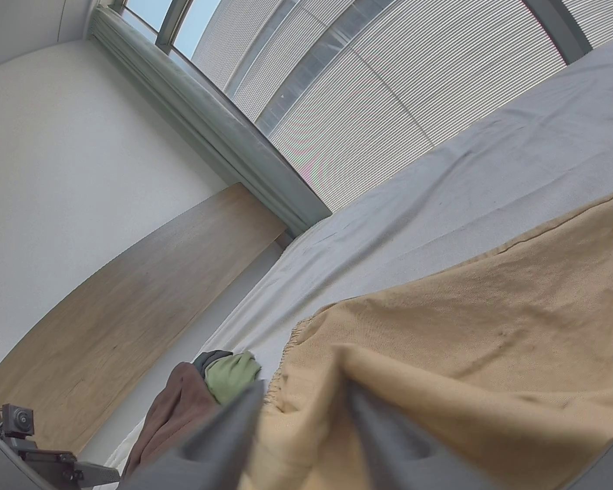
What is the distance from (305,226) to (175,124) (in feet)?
3.392

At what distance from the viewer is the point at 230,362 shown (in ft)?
1.031

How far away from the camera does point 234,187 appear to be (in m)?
1.219

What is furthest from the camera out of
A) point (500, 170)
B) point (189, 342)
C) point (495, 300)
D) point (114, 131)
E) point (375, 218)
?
point (114, 131)

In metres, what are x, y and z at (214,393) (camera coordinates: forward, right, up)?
(0.271, -0.135, -0.214)

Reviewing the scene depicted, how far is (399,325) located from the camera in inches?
6.50

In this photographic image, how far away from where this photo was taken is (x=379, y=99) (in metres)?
0.849

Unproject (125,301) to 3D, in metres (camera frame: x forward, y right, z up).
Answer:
(0.656, -0.651, -0.191)

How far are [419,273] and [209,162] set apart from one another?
4.352 feet

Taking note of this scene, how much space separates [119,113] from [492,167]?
170.6cm

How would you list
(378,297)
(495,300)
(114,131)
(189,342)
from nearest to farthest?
(495,300) < (378,297) < (189,342) < (114,131)

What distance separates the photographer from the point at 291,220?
122.1 centimetres

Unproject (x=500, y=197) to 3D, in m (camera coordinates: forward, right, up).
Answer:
(0.220, 0.234, 0.062)

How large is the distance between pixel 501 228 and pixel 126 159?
55.38 inches

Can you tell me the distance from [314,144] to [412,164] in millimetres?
539

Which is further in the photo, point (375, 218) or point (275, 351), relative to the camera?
point (375, 218)

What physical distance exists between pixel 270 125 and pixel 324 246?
0.890m

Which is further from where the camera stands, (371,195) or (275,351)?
(371,195)

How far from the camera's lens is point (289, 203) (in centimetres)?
117.4

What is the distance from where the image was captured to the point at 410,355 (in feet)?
0.459

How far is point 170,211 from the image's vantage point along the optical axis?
0.980 metres

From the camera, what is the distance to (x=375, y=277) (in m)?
0.303
